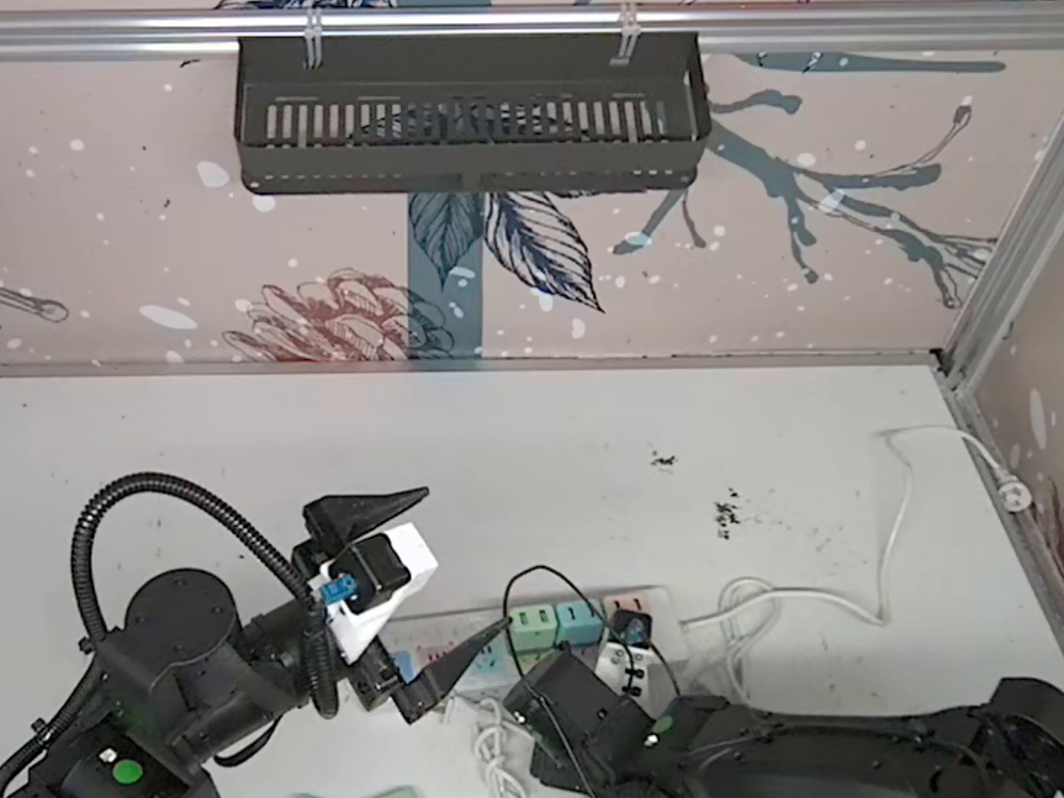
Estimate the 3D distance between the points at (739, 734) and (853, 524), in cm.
53.4
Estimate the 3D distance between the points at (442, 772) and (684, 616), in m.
0.275
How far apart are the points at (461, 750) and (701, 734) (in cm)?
31.8
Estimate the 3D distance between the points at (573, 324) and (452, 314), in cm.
14.3
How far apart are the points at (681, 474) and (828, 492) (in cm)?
15.1
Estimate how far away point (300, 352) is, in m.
1.270
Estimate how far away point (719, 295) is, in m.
1.217
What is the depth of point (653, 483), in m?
1.134
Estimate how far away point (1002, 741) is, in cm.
51.2
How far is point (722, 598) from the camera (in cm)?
102.7
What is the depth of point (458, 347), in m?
1.263
